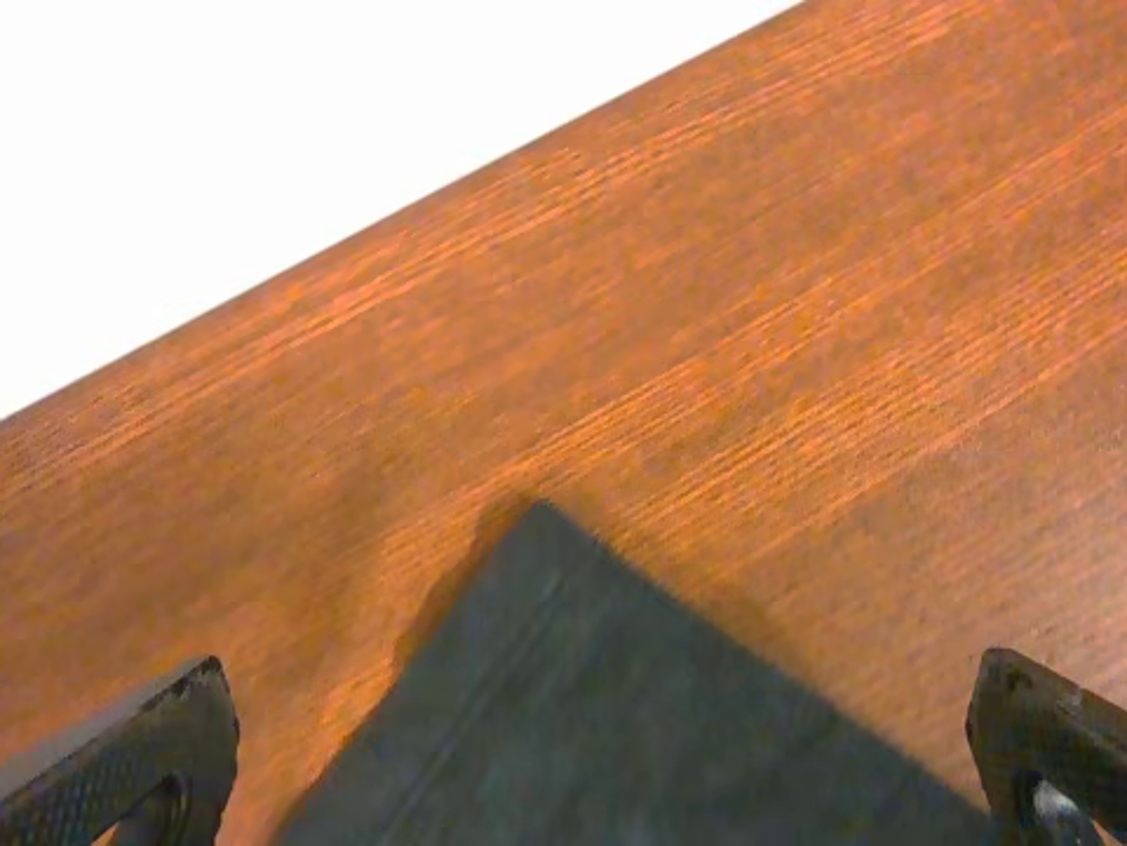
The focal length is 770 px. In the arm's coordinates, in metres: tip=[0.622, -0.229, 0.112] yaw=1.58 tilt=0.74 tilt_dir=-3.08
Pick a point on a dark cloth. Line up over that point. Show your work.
Dark cloth: at (583, 724)
Where the gripper would land: (619, 669)
Gap right in the picture ≈ -0.009 m
Gap up in the picture ≈ -0.014 m
Picture right, in the arm's axes = (cos(yaw), sin(yaw)) = (cos(1.58), sin(1.58)) = (-0.009, 1.000)
Picture up, in the arm's axes = (-sin(yaw), cos(yaw)) = (-1.000, -0.009)
Move = gap right * picture right + gap up * picture up = -0.009 * (-0.009, 1.000) + (-0.014) * (-1.000, -0.009) = (0.014, -0.009) m
Goal = tip + move = (0.622, -0.229) + (0.014, -0.009) = (0.636, -0.238) m
Length of the move = sqrt(0.014^2 + (-0.009)^2) = 0.017 m
Lined up already (within 0.02 m)? 0.017 < 0.02, so yes
